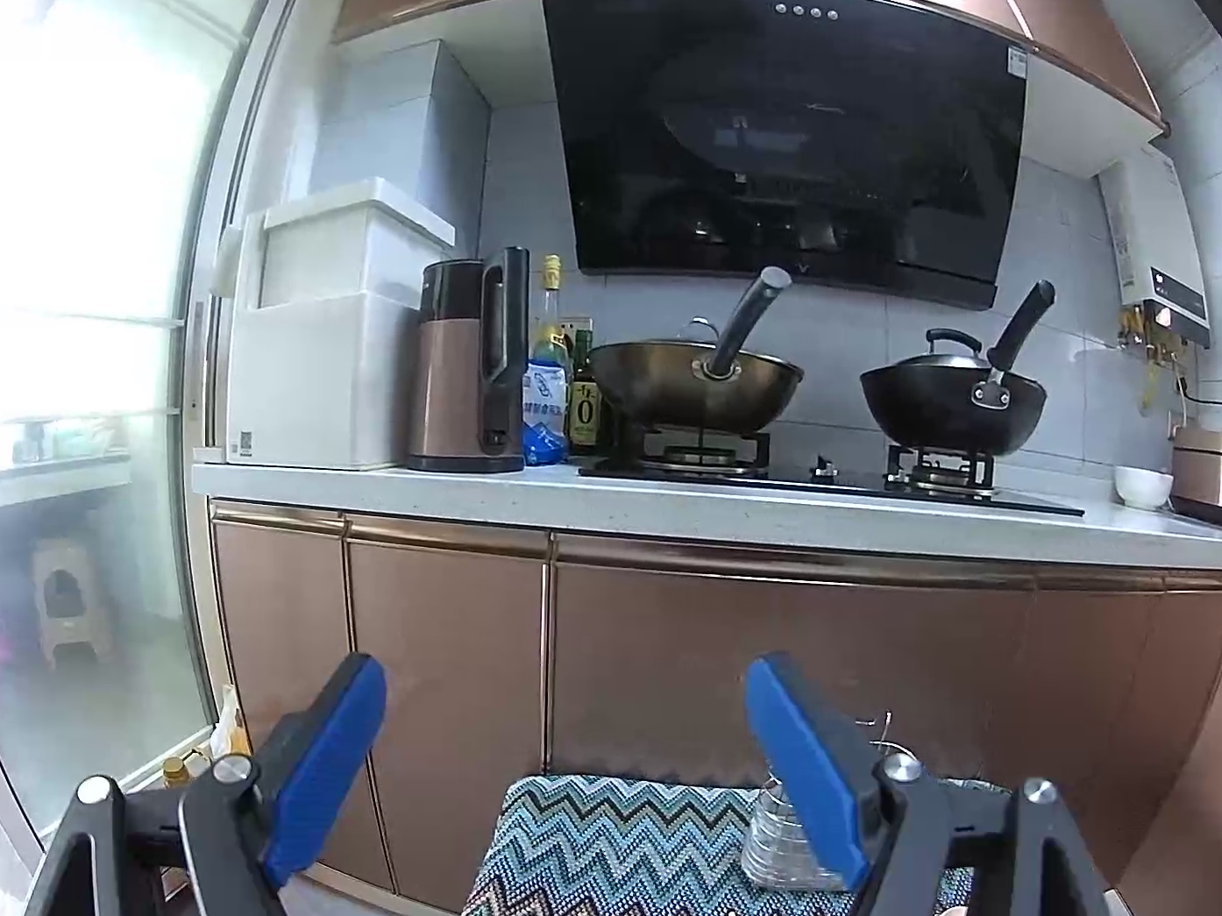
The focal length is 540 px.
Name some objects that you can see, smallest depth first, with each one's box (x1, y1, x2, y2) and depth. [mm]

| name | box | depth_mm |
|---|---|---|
| metal wire basket | [741, 711, 915, 891] | 380 |
| black wok | [861, 280, 1055, 456] | 559 |
| white plastic container | [225, 179, 454, 470] | 592 |
| electric kettle | [407, 247, 529, 473] | 618 |
| black wok | [589, 267, 804, 435] | 672 |

